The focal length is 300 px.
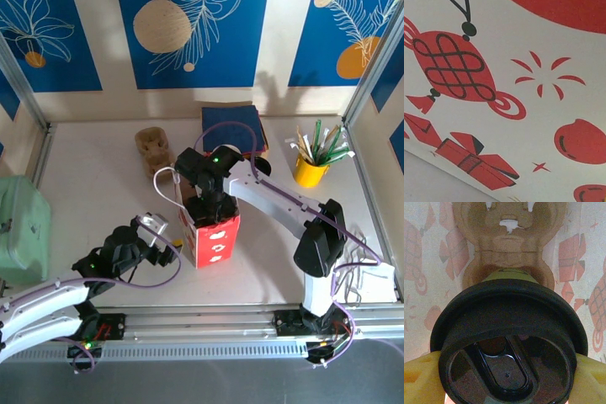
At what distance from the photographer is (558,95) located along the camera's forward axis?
114 millimetres

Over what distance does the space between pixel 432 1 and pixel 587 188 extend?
109mm

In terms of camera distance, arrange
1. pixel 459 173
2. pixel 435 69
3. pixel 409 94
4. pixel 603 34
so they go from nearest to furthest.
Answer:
pixel 603 34 < pixel 435 69 < pixel 409 94 < pixel 459 173

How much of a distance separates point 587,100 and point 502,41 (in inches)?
1.39

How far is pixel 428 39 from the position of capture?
0.123 metres

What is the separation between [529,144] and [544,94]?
36 mm

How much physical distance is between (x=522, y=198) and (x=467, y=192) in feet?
0.145

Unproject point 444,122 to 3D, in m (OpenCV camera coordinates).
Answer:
(-0.034, 0.012, 0.168)

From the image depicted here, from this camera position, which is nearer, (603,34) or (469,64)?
(603,34)

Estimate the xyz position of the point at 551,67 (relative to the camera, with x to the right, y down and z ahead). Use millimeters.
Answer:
(15, -12, 105)

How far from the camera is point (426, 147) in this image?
201 mm

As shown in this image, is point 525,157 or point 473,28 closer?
point 473,28

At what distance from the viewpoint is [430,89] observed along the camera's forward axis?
0.498 ft

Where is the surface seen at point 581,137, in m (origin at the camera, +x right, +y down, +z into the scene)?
(0.029, 0.014, 0.125)

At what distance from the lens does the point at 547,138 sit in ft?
0.444

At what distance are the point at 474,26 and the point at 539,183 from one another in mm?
97

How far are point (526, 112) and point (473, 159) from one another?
0.220 ft

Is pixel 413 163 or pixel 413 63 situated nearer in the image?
pixel 413 63

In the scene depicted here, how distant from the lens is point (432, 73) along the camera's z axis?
140mm

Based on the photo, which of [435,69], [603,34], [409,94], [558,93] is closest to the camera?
[603,34]

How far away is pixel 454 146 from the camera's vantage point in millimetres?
182

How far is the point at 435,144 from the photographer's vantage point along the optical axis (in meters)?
0.193

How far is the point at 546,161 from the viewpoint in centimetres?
14.8
